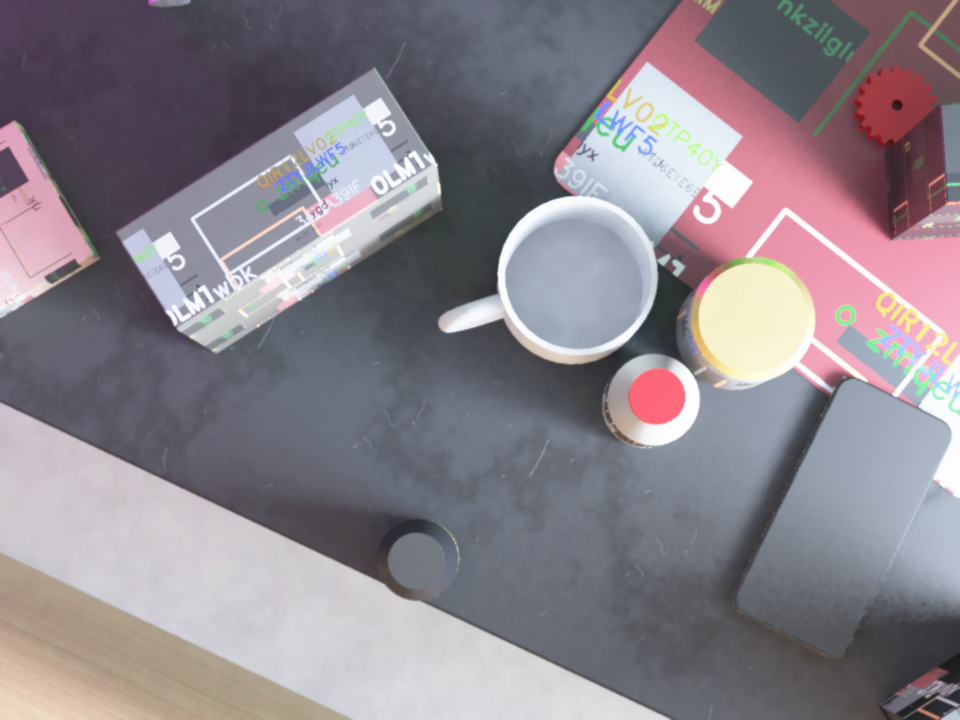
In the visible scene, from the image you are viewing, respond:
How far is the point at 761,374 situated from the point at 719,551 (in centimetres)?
15.6

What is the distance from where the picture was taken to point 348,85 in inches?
55.97

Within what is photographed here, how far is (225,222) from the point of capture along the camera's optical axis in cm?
141.8

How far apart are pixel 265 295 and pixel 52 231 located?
16.5cm

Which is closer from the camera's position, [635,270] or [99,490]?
[635,270]

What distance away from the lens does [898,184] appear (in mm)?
1587

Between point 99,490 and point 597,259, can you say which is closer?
point 597,259

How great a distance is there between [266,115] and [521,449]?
0.242 metres

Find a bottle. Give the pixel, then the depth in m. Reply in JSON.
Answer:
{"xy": [650, 401], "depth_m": 1.509}

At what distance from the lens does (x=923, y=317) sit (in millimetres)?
1629

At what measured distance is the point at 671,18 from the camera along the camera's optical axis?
163.8cm

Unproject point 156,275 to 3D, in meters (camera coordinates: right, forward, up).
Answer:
(-0.161, 1.417, 0.042)

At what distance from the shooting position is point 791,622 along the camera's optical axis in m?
1.612

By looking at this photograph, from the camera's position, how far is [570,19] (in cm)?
164.0

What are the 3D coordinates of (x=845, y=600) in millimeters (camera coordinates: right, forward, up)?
(207, 1612, -136)

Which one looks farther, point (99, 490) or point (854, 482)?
point (99, 490)

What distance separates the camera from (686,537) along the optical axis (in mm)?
1624

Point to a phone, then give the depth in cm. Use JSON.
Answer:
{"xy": [842, 517], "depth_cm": 161.5}

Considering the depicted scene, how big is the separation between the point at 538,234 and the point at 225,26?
0.712 ft
